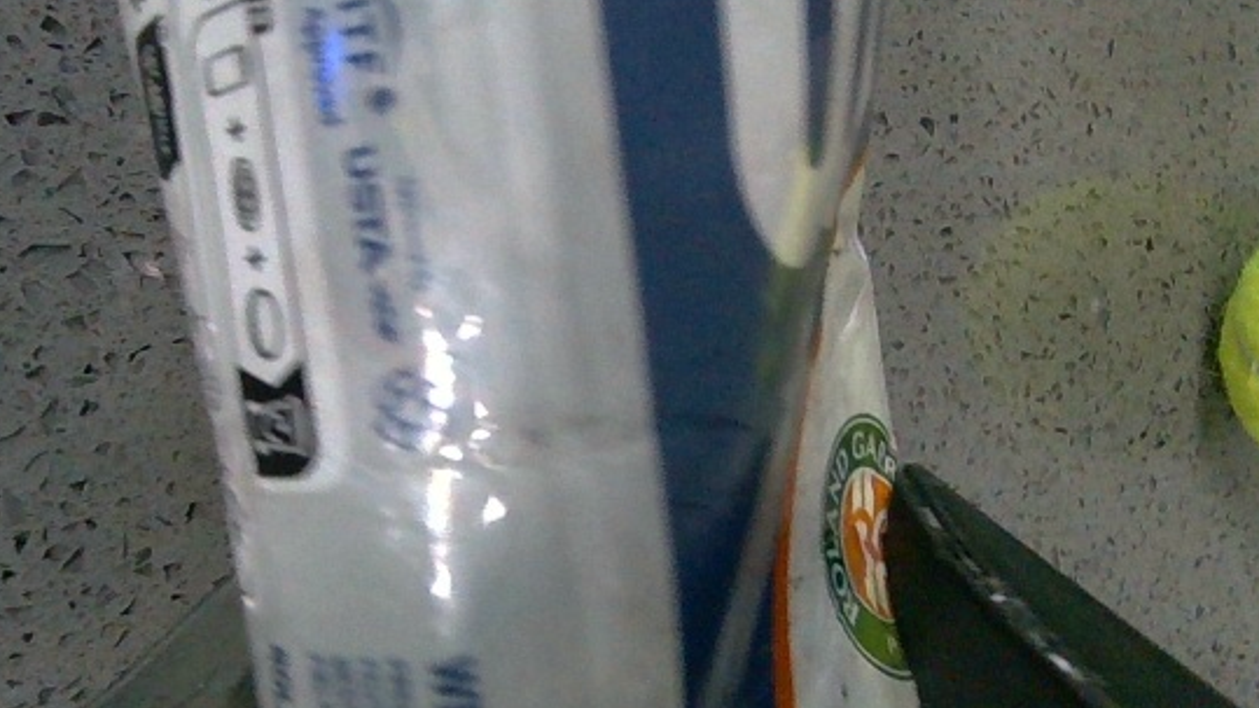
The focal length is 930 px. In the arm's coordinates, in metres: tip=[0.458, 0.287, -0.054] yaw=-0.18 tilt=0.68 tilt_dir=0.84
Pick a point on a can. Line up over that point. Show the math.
Can: at (578, 286)
Where the gripper would land: (504, 445)
Gap right in the picture ≈ -0.022 m, after correcting for the viewing angle (in raw pixels, the point is right of the landing spot)
Gap up in the picture ≈ 0.020 m
Picture right, in the arm's axes = (cos(yaw), sin(yaw)) = (cos(-0.18), sin(-0.18)) = (0.984, -0.179)
Picture up, in the arm's axes = (-sin(yaw), cos(yaw)) = (0.179, 0.984)
Move = gap right × picture right + gap up × picture up = -0.022 × (0.984, -0.179) + 0.020 × (0.179, 0.984) = (-0.018, 0.024) m
New position = tip + move = (0.458, 0.287) + (-0.018, 0.024) = (0.440, 0.311) m
Distance to move = √((-0.018)² + 0.024²) = 0.030 m
Lined up already (within 0.02 m)? 0.030 ≥ 0.02, so no
